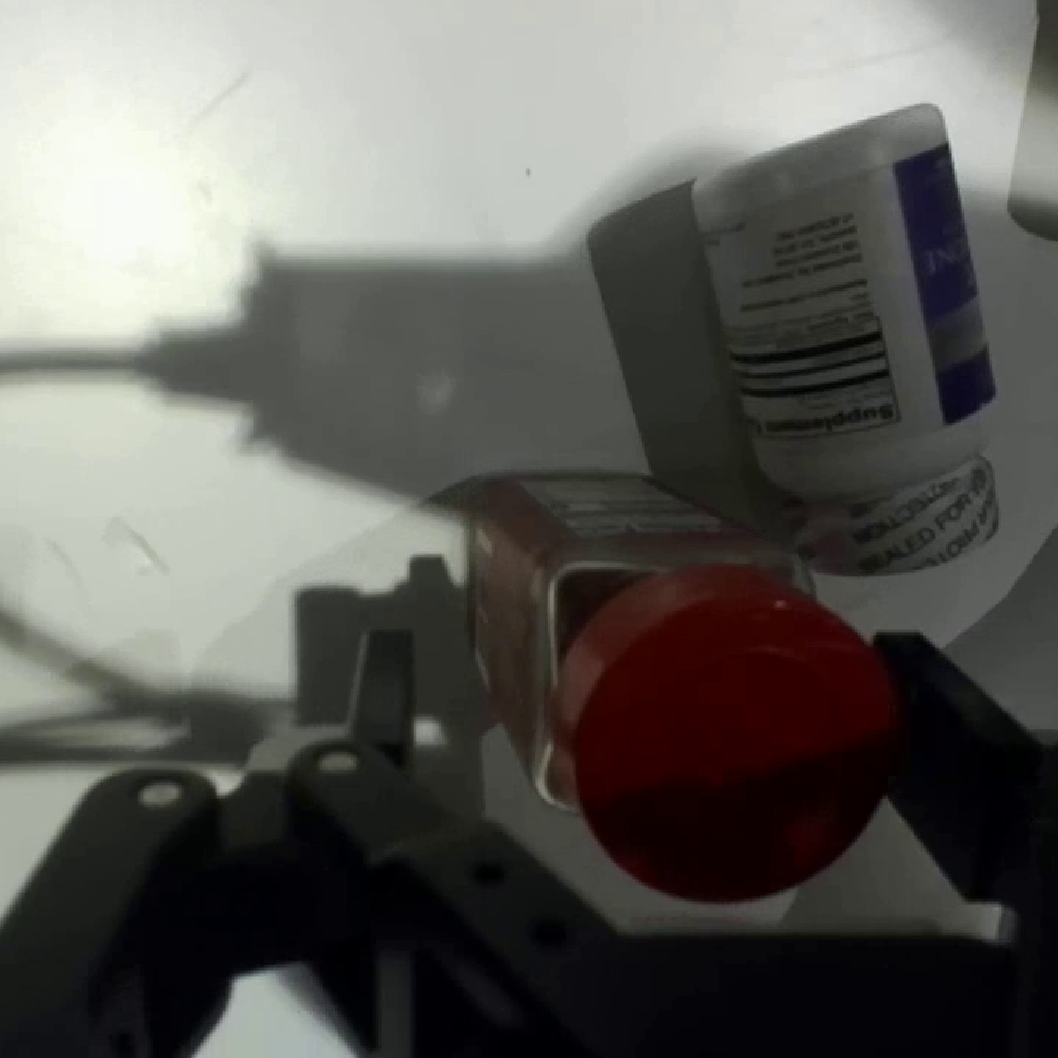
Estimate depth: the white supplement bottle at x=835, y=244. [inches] The white supplement bottle at x=835, y=244 sits about 7.7 inches away.
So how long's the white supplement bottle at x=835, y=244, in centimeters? It's 8.5 centimeters long.
